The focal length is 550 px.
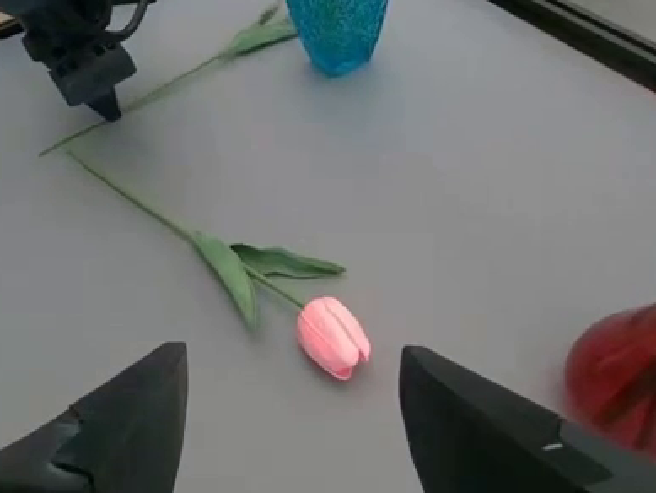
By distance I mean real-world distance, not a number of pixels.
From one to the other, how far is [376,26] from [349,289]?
0.24 meters

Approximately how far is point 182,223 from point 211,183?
4.4 cm

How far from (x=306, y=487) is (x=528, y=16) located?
0.44 m

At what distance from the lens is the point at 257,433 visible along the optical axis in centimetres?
29.1

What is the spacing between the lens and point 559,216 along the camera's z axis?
372mm

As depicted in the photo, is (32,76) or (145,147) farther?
(32,76)

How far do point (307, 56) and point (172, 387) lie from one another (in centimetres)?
46.9

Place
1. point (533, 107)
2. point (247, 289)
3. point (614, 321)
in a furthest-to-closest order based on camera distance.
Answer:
point (533, 107)
point (247, 289)
point (614, 321)

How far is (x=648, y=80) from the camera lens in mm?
439

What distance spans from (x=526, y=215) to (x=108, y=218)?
296mm

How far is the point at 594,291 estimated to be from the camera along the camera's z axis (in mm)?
335

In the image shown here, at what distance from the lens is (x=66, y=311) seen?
0.35 m

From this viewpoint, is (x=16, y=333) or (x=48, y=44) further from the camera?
(x=48, y=44)

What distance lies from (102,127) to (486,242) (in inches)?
13.40

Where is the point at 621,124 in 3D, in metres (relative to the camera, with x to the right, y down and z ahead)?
(0.203, -0.085, 0.420)

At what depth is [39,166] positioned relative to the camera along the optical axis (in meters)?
0.45

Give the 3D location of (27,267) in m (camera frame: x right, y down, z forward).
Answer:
(-0.223, 0.015, 0.376)

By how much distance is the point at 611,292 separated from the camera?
33.4 cm

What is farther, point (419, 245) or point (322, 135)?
point (322, 135)

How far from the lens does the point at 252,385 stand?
30.9cm

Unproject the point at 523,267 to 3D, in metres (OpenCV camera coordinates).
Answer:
(0.116, 0.013, 0.348)

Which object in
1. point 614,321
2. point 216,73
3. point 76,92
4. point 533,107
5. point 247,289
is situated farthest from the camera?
point 216,73

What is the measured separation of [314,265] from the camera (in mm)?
356
